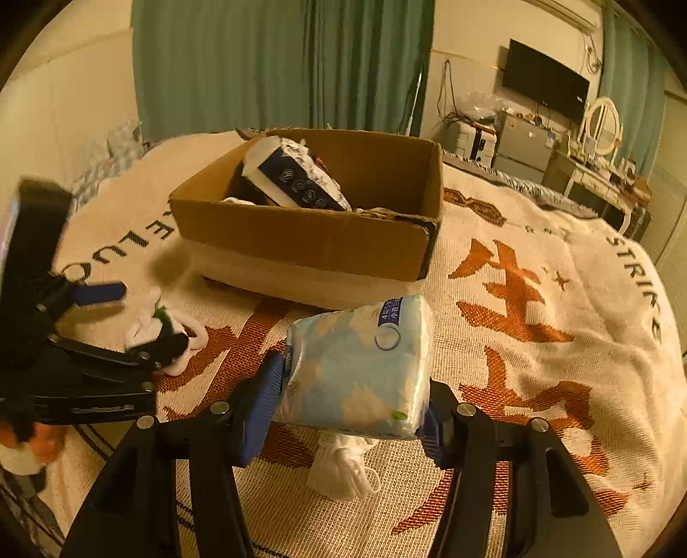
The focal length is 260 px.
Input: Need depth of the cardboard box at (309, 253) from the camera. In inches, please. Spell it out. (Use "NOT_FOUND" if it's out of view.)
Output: seven inches
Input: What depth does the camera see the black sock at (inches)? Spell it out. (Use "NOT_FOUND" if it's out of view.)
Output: NOT_FOUND
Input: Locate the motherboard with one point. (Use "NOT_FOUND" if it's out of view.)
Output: NOT_FOUND
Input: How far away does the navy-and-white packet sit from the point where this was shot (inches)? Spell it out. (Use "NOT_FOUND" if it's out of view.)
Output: nine inches
